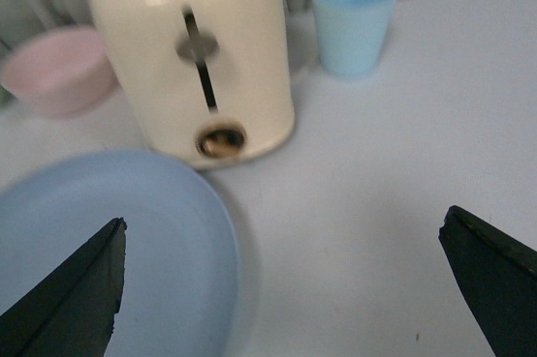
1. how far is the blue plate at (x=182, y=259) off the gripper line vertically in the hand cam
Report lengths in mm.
Down 167 mm
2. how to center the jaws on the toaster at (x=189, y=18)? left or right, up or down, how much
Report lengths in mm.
Left 38 mm / up 12 mm
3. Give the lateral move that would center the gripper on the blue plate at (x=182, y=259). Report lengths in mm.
Left 50 mm
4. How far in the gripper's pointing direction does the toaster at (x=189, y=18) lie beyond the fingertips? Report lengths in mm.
168 mm
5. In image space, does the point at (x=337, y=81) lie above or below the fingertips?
Above
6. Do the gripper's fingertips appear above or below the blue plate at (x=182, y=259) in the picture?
Above
